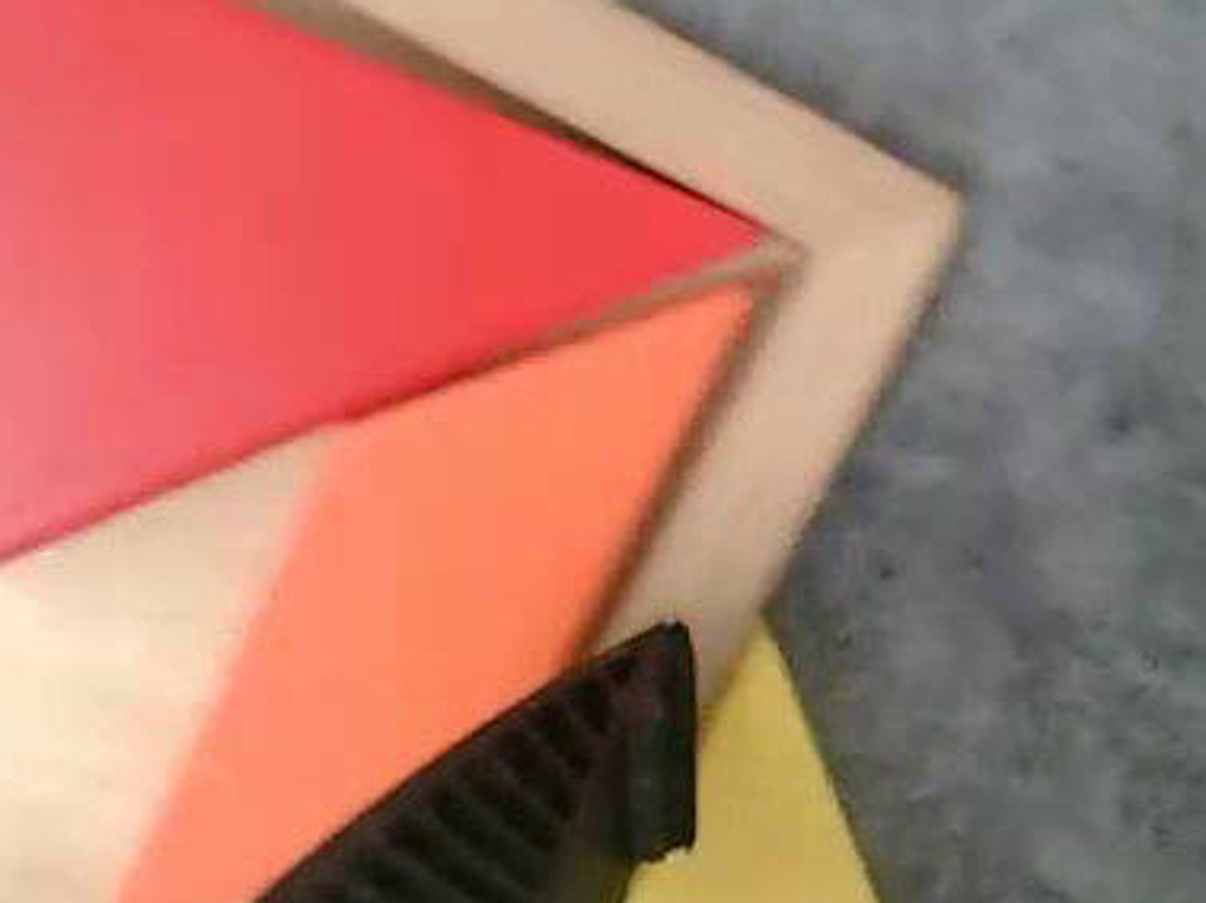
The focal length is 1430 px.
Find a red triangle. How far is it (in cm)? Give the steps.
Position in the image: (110, 231)
Endpoints: (18, 548), (245, 10)
Span in pixels = √((245 − 18)² + (548 − 10)²) = 584 px
Physical span ≈ 4.5 cm
Depth = focal length × physical span / span in pixels = 1430 × 4.5 / 584 = 11.0 cm
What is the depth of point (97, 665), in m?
0.12
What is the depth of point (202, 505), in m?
0.12
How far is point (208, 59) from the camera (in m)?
0.11
